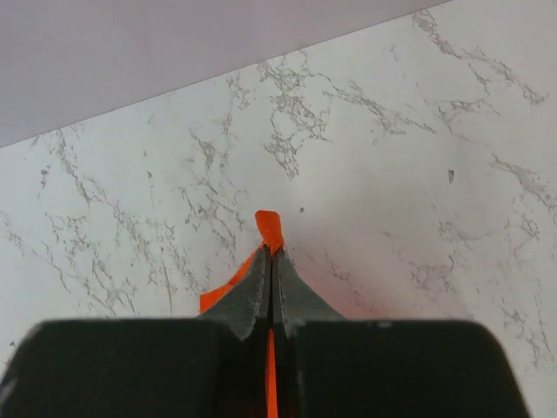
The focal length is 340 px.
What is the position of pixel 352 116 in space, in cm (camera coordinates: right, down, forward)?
(7.6, -9.4, 34.1)

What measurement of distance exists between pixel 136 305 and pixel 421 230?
11.36 inches

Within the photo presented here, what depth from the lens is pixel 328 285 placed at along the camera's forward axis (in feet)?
1.03

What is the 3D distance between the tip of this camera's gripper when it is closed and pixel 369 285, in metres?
0.19

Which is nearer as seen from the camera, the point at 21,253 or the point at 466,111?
the point at 466,111

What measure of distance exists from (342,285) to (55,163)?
0.35 meters

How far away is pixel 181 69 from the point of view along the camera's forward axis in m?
0.35

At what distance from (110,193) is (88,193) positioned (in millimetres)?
27

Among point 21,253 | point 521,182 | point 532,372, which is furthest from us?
point 21,253

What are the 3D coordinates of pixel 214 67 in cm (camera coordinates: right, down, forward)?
(-6.7, -15.3, 36.3)

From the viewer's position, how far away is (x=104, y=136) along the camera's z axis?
387mm

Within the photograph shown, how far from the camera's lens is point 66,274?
14.30 inches

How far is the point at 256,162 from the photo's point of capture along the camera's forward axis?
34.9 centimetres

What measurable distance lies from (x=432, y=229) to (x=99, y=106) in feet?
1.23

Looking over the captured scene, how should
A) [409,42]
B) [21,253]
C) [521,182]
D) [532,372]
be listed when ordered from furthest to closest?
[21,253], [409,42], [521,182], [532,372]

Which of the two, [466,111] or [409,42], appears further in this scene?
[409,42]

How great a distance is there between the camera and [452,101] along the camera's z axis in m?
0.33

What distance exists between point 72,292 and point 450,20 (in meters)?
0.48

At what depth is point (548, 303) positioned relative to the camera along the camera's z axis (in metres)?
0.28

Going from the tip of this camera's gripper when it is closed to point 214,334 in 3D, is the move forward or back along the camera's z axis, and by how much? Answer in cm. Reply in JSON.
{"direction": "back", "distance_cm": 11.5}

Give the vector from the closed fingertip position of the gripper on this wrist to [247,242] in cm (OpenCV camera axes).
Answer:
(-2.7, 1.2, 18.7)

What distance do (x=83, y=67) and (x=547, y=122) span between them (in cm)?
43.5

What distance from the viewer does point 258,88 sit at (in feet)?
1.20

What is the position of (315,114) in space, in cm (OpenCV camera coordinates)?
(4.0, -9.7, 34.8)

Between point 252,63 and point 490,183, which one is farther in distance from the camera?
point 252,63

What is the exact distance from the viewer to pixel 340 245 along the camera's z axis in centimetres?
32.0

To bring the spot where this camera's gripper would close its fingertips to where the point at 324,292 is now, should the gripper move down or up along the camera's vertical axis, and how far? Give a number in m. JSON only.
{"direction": "down", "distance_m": 0.056}
